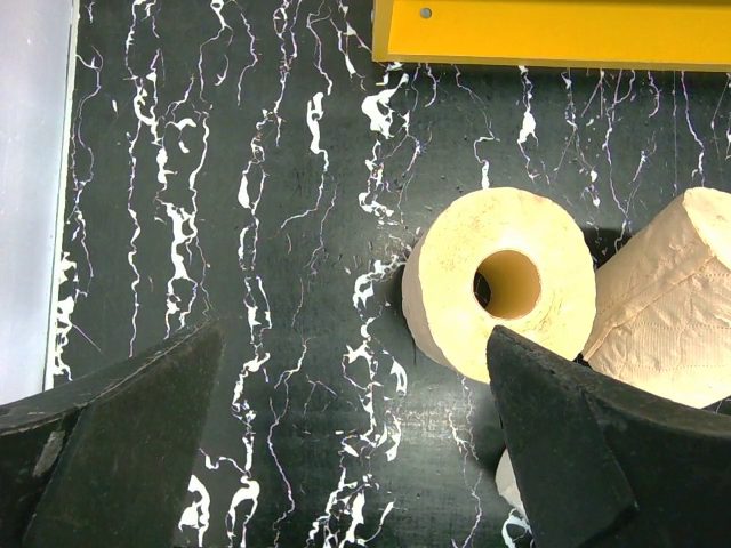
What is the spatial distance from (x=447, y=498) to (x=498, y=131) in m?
0.299

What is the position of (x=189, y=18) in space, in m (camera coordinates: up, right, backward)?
(0.219, -0.143, -0.377)

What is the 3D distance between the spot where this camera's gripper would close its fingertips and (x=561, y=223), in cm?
16.9

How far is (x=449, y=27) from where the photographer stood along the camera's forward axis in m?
0.366

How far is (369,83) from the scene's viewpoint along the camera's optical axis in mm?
374

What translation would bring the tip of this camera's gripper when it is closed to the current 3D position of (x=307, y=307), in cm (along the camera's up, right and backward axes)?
(-0.6, -3.8, -21.0)

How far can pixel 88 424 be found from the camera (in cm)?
7.8

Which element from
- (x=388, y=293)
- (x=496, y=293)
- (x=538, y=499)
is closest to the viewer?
(x=538, y=499)

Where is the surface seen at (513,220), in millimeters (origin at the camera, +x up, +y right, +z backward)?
(32, 90, -258)

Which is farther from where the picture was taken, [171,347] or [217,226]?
[217,226]

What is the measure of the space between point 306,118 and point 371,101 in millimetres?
56

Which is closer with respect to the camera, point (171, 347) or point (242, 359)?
point (171, 347)

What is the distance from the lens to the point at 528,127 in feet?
1.220

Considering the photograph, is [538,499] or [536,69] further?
[536,69]

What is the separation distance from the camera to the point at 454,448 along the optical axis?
35.3 centimetres

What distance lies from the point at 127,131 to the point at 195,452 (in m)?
0.328

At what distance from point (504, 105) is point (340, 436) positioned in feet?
0.993

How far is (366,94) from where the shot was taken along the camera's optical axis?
1.224 feet

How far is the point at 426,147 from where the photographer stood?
1.214 feet

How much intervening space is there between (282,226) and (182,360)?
0.832 ft

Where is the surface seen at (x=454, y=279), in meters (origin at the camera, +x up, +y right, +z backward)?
(-0.001, 0.055, -0.255)

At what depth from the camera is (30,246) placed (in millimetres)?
361

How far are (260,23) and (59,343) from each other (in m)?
0.312

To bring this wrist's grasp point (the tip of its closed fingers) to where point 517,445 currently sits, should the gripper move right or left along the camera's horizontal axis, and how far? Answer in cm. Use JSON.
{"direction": "right", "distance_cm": 4.5}

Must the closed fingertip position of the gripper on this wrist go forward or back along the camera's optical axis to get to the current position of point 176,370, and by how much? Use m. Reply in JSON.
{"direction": "back", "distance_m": 0.035}

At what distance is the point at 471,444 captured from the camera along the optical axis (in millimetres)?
353

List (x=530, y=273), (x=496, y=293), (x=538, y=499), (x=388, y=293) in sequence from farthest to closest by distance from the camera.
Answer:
(x=388, y=293) → (x=496, y=293) → (x=530, y=273) → (x=538, y=499)
